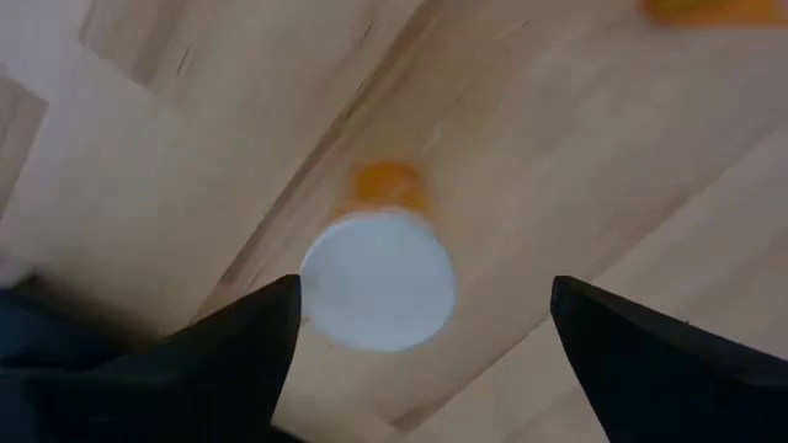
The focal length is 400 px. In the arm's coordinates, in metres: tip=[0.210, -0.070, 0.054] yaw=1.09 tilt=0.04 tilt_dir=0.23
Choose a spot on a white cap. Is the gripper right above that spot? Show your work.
White cap: at (377, 277)
Going straight down, the gripper lands at: (431, 286)
Offset right in the picture ≈ -0.016 m
Offset up in the picture ≈ 0.003 m
Picture right, in the arm's axes = (cos(yaw), sin(yaw)) = (cos(1.09), sin(1.09)) = (0.462, 0.887)
Picture up, in the arm's axes = (-sin(yaw), cos(yaw)) = (-0.887, 0.462)
Move = offset right × picture right + offset up × picture up = -0.016 × (0.462, 0.887) + 0.003 × (-0.887, 0.462) = (-0.010, -0.013) m
Target = tip + move = (0.210, -0.070) + (-0.010, -0.013) = (0.200, -0.083) m
Distance to move = √((-0.010)² + (-0.013)²) = 0.016 m
Lined up (within 0.02 m)? 0.016 < 0.02, so yes
